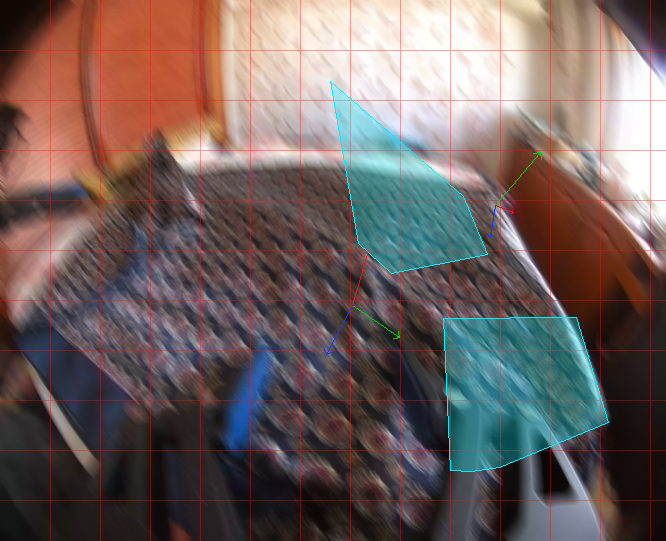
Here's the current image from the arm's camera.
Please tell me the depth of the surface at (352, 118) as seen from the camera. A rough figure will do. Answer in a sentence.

The surface at (352, 118) lies at roughly 1.75 m from the camera.

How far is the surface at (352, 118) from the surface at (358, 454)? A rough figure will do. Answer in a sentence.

The 3D distance between the surface at (352, 118) and the surface at (358, 454) comes to 2.17 m.

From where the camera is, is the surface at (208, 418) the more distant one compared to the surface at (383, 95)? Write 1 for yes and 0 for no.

0

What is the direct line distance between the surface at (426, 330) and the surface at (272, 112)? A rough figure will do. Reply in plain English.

Straight-line distance, the surface at (426, 330) to the surface at (272, 112): 2.35 m.

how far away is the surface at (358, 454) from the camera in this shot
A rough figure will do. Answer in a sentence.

The image puts the surface at (358, 454) at a depth of 0.10 m.

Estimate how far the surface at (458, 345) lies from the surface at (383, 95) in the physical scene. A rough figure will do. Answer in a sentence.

Taking depth into account, the surface at (383, 95) and the surface at (458, 345) are 2.09 m apart.

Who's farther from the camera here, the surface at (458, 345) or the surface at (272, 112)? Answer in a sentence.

Of the surface at (458, 345) and the surface at (272, 112), the more distant from the viewpoint is the surface at (272, 112).

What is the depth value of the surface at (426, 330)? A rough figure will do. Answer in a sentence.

Seen from the camera, the surface at (426, 330) lies at a depth of 0.14 m.

